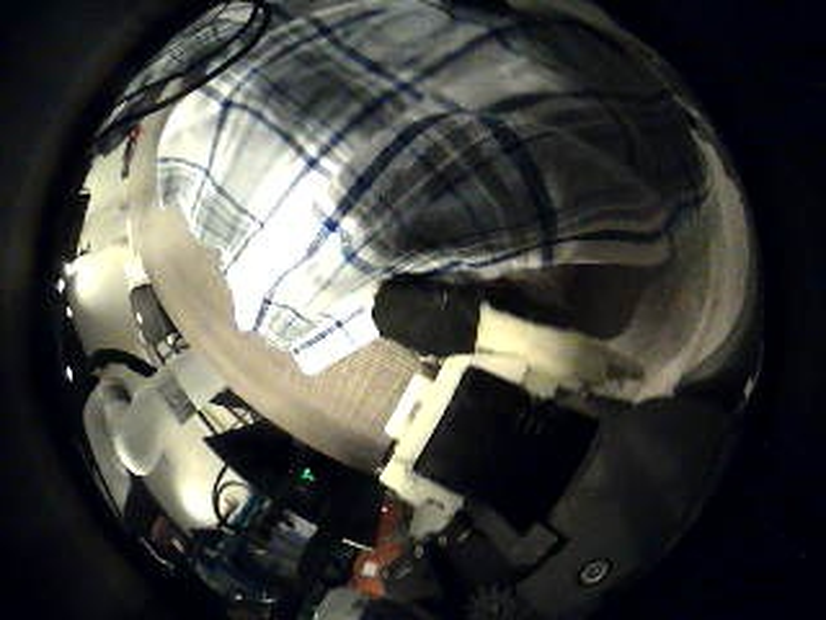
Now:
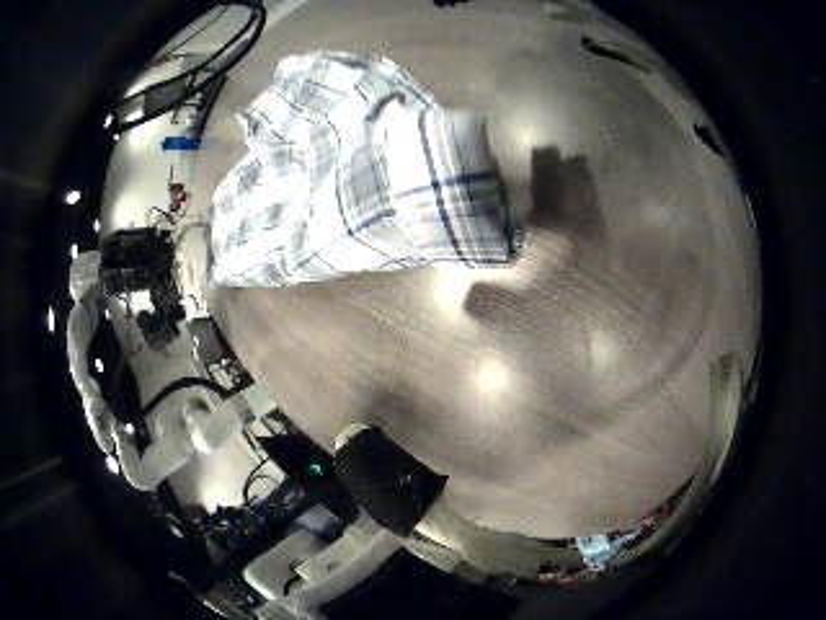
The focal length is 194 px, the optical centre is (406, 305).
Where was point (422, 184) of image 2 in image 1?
moved
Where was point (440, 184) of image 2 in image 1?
moved
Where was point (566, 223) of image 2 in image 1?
moved
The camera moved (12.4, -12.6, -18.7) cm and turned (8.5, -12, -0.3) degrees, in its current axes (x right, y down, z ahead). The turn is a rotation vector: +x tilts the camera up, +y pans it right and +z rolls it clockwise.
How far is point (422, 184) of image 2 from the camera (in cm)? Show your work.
In image 1: it moved, so can't triangulate
Estimated depth ~ 6.0 cm
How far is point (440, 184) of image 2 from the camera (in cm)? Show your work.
In image 1: it moved, so can't triangulate
Estimated depth ~ 5.8 cm
